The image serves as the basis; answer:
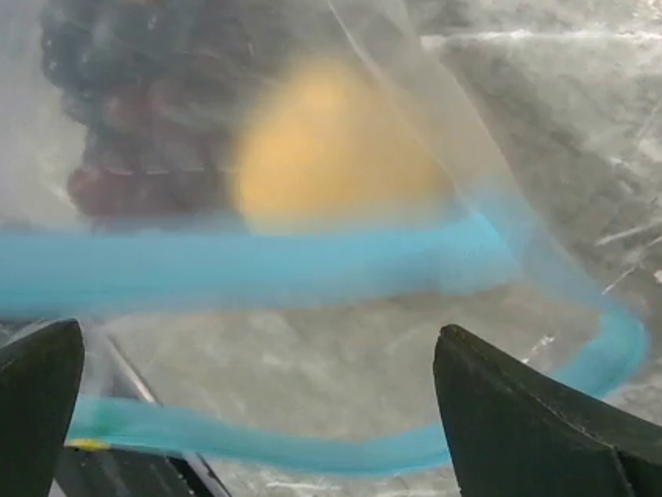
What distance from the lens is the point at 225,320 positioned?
33.7 cm

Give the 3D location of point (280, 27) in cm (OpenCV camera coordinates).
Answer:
(-2.3, -10.0, 27.8)

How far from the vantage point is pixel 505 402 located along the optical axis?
0.340 feet

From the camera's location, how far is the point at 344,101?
267mm

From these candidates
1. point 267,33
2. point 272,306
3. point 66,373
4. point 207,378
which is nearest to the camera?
point 66,373

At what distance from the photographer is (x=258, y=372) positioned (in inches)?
13.05

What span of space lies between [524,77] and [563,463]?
0.593ft

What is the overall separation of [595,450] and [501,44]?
190 millimetres

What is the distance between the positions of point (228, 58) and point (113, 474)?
297 millimetres

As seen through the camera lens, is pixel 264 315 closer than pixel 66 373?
No

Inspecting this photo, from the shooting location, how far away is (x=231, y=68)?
0.288m

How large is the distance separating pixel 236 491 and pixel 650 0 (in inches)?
12.30

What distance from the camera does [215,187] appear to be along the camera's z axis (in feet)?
0.962

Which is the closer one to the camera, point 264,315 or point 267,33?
point 267,33

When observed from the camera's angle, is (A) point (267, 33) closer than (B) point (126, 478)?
Yes

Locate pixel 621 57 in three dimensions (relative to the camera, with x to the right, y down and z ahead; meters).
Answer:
(0.097, -0.064, 0.216)

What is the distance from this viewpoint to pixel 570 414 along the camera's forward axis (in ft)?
0.298

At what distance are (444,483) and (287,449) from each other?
89mm

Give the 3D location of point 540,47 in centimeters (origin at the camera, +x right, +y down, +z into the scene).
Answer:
(7.5, -7.2, 22.9)

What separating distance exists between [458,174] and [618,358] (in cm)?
9.0

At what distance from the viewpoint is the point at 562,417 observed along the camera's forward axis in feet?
0.295

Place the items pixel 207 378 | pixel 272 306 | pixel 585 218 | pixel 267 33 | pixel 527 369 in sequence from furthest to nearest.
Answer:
pixel 207 378, pixel 272 306, pixel 267 33, pixel 585 218, pixel 527 369

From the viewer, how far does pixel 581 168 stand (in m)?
0.229
